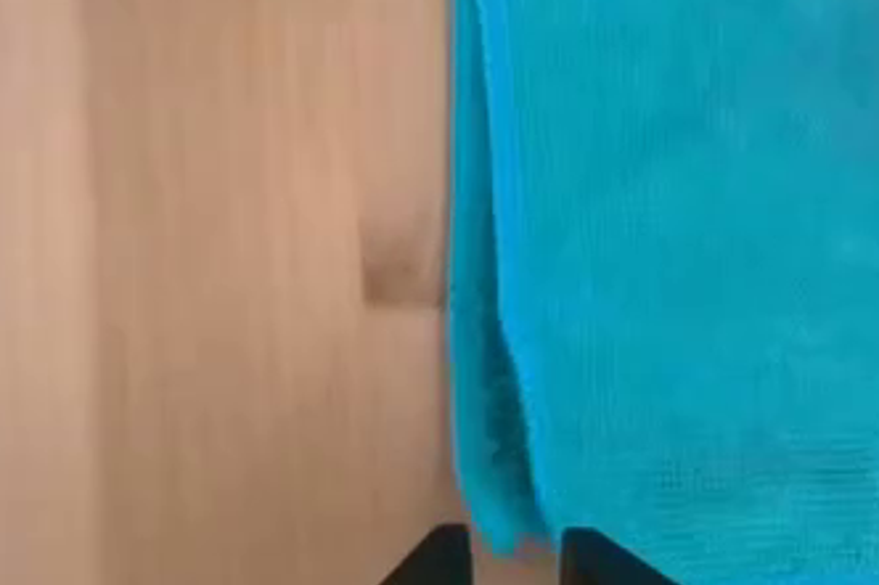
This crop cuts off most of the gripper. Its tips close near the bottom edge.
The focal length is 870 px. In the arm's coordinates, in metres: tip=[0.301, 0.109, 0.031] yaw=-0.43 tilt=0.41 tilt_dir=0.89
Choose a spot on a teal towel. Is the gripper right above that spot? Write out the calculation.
Teal towel: pixel (816, 239)
Spot straight below the gripper: (482, 529)
Error right in the picture: about 0.064 m
Error up in the picture: about 0.055 m
Picture right, in the arm's axes = (cos(yaw), sin(yaw)) = (cos(-0.43), sin(-0.43)) = (0.909, -0.417)
Picture up, in the arm's axes = (-sin(yaw), cos(yaw)) = (0.417, 0.909)
Move = error right * picture right + error up * picture up = 0.064 * (0.909, -0.417) + 0.055 * (0.417, 0.909) = (0.081, 0.023) m
Goal = tip + move = (0.301, 0.109) + (0.081, 0.023) = (0.382, 0.132) m
Length of the move = sqrt(0.081^2 + 0.023^2) = 0.084 m
Lined up (within 0.02 m)? 0.084 >= 0.02, so no
